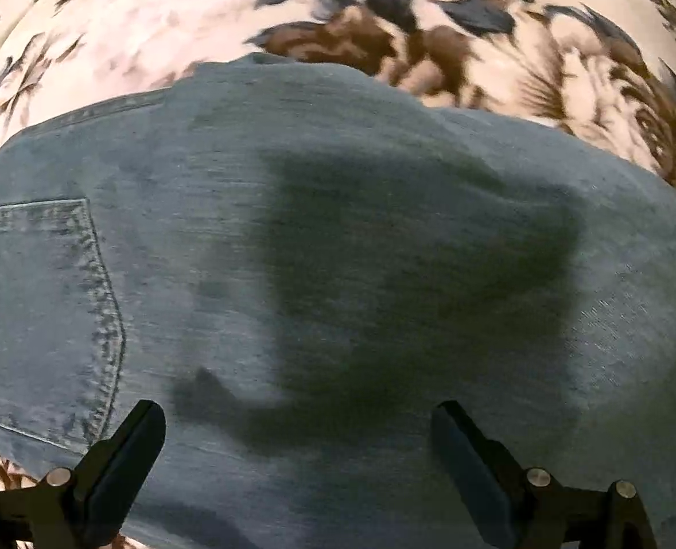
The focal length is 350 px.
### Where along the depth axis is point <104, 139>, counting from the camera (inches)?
It's 5.7in away.

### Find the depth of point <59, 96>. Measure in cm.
I'd estimate 18.3cm.

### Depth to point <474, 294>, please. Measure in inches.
It's roughly 5.4in from the lens.

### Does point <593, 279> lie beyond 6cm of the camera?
Yes

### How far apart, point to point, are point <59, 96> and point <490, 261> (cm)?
I get 31.1cm.

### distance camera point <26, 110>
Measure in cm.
Somewhere near 18.7cm.

